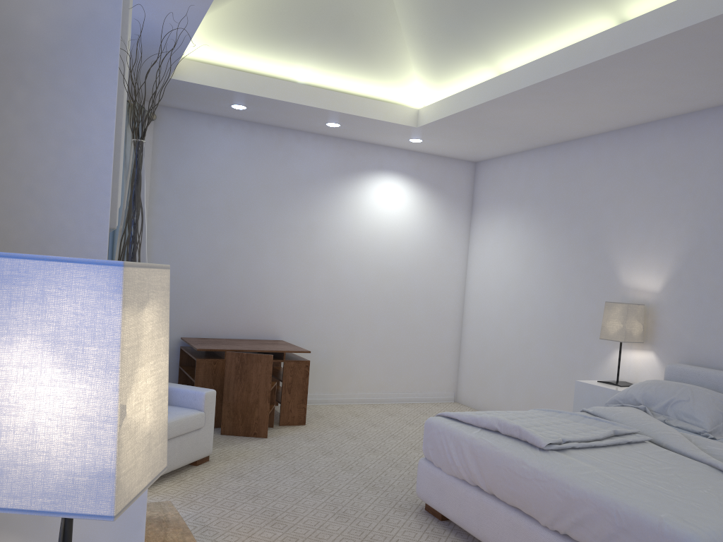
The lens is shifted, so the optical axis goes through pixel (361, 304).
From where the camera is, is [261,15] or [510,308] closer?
[261,15]

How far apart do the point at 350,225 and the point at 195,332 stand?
5.70 feet

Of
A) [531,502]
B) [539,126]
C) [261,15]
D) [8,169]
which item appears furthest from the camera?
[539,126]

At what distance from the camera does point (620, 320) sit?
14.2 ft

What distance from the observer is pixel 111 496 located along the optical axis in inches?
30.2

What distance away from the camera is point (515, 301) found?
577 cm

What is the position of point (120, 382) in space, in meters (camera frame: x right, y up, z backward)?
(-0.30, -0.10, -0.77)

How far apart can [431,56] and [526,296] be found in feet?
7.37

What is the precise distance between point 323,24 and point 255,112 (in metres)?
0.99

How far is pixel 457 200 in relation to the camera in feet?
21.0

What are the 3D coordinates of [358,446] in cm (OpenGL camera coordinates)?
(-2, -103, -452)

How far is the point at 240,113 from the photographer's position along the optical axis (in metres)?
5.20

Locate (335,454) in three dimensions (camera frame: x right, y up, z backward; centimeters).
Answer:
(-18, -102, -428)

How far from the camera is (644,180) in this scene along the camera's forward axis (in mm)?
4542

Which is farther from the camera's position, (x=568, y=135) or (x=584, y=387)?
(x=568, y=135)

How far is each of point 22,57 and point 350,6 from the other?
3589mm

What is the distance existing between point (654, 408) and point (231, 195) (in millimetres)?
3685

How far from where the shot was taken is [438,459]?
316 cm

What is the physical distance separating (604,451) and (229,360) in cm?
269

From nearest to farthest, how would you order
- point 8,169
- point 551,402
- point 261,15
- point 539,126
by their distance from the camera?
point 8,169 < point 261,15 < point 539,126 < point 551,402

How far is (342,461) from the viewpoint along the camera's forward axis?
4112mm

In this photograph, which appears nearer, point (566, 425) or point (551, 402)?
point (566, 425)

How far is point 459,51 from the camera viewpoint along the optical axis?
444cm
